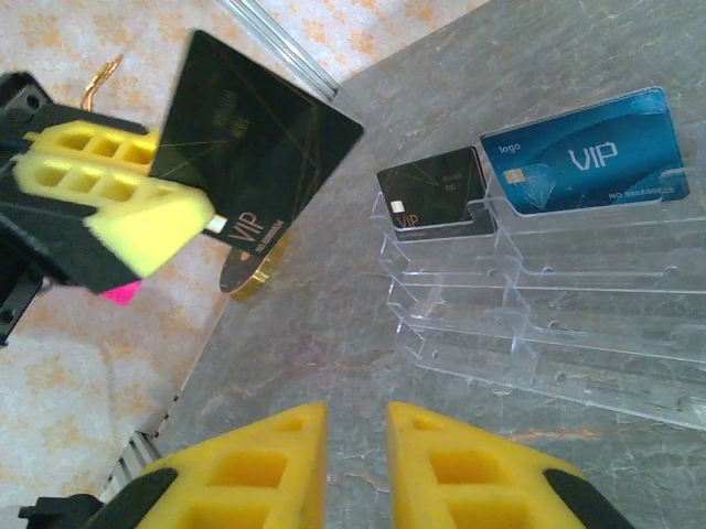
Prompt: Work out how much the end effector should move sideways and vertically to point at the blue card at 607,153. Use a full sentence.
Response: Before approaching the blue card at 607,153, the arm must first move 11.6 cm right and 3.0 cm up.

Prompt: What tool-frame translation puts the tip on the black card at 250,140? Use a full sentence.
Response: Reaching the black card at 250,140 means the fingers travel 3.4 cm left, 4.7 cm up and 7.2 cm forward.

Prompt: What is the depth value of the blue card at 607,153? Use a full sentence.
Response: The blue card at 607,153 appears at a camera distance of 20.0 cm.

